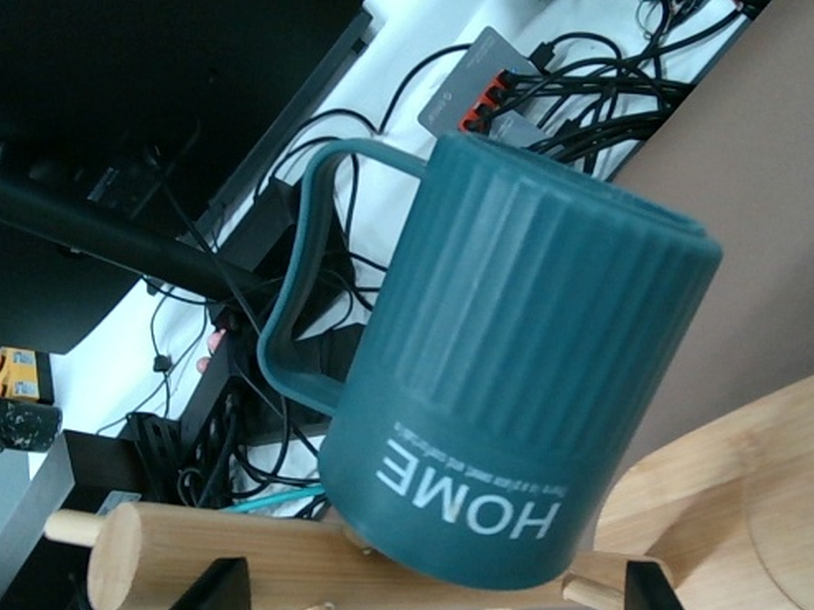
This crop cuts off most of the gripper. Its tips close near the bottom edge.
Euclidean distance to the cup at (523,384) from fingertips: 7 centimetres.
